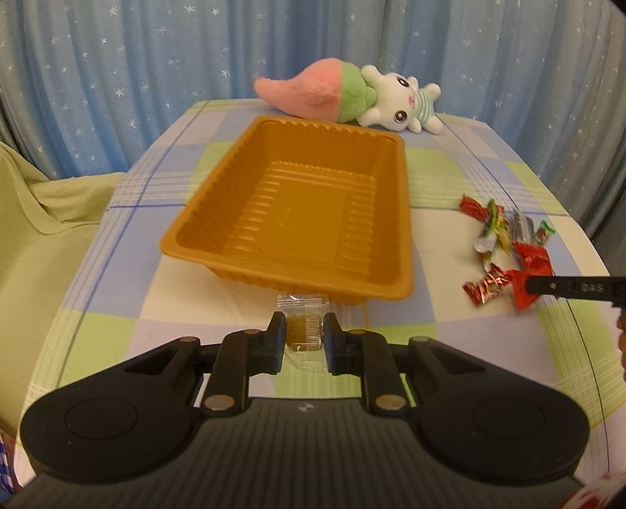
- Okay, the spot at x=461, y=467 versus the spot at x=359, y=69: which one's closer to the camera?
- The spot at x=461, y=467 is in front.
- Okay, the spot at x=408, y=103 versus the spot at x=159, y=47: which one's closer to the camera?
- The spot at x=408, y=103 is in front.
- Okay, the spot at x=360, y=245 versus the spot at x=361, y=191: which one's closer to the camera?
- The spot at x=360, y=245 is in front.
- Work out how far the spot at x=380, y=457 is from the camera's viewpoint.
- 1.7 inches.
- What's the distance between the spot at x=408, y=103 and the spot at x=359, y=69?
- It comes to 4.6 inches.
